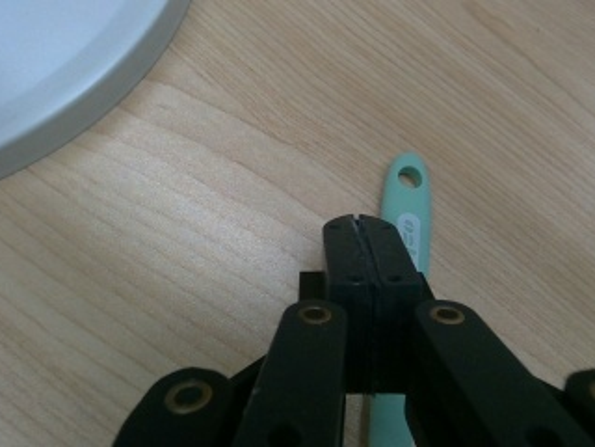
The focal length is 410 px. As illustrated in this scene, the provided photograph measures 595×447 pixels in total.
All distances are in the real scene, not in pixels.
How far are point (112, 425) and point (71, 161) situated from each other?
0.07 meters

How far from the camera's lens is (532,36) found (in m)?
0.15

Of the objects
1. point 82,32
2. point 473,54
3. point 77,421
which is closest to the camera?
point 77,421

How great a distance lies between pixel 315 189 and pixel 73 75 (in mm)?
76

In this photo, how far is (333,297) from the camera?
7.5 cm

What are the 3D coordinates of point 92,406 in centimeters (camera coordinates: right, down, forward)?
(-5.1, 4.6, 10.3)

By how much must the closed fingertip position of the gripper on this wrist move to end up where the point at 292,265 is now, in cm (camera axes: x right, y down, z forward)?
(-1.7, 0.6, 0.5)

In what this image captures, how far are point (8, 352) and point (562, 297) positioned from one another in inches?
6.14

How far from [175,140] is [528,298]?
118 millimetres

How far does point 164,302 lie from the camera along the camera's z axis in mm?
112

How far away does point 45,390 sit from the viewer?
0.341 feet

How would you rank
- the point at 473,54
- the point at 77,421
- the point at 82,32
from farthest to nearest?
the point at 473,54
the point at 82,32
the point at 77,421

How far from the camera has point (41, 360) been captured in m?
0.11

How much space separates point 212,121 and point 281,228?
1.59 inches

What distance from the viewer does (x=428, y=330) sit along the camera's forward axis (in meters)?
0.07

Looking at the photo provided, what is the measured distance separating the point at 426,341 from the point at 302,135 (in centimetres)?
8.3

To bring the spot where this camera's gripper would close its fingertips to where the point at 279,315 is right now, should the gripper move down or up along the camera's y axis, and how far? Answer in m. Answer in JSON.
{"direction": "down", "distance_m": 0.019}

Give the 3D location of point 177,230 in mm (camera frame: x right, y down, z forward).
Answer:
(-34, 2, 118)

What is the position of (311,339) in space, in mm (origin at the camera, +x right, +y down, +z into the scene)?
(2, 18, 64)

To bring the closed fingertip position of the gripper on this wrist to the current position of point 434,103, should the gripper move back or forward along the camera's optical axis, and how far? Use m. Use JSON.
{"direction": "forward", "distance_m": 0.025}

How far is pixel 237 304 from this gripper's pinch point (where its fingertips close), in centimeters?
3.6

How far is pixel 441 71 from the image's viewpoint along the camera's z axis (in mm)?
140

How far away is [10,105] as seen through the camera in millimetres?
115

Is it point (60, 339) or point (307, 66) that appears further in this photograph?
point (307, 66)

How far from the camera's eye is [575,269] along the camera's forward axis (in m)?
0.12

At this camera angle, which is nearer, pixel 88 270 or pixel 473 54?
pixel 88 270
